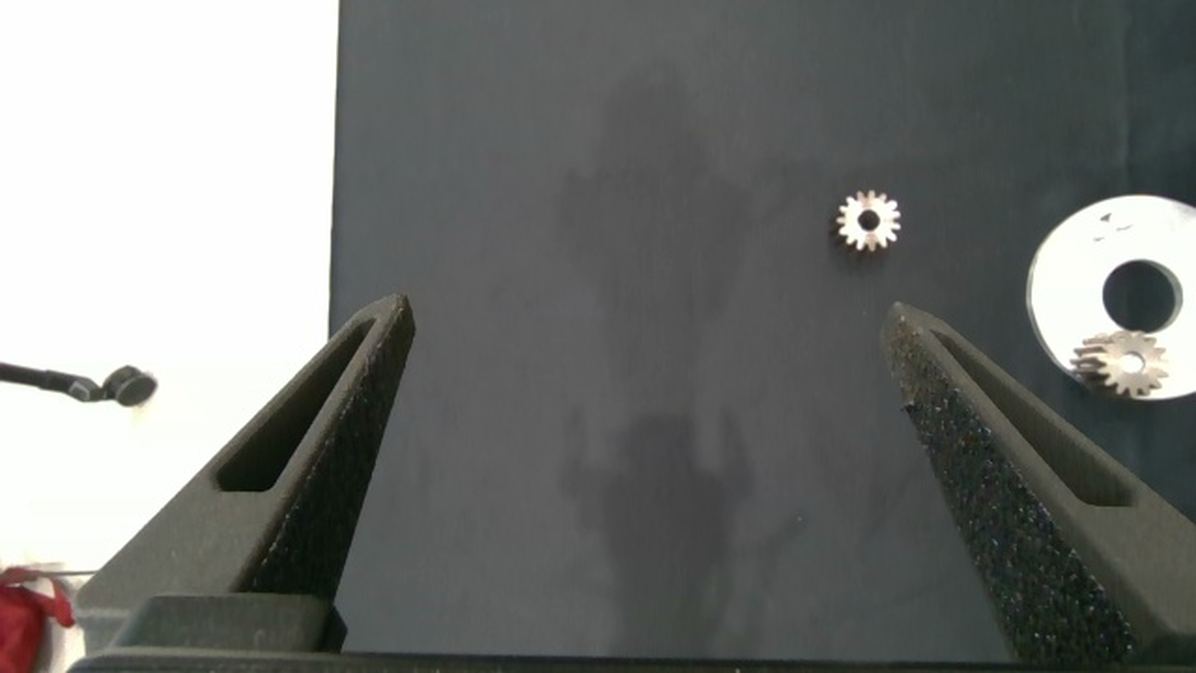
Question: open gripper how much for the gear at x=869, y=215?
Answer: 3.8 centimetres

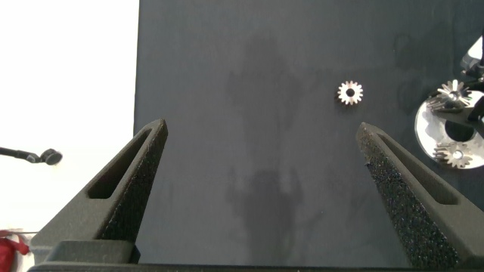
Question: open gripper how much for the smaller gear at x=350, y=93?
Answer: 4.0 centimetres

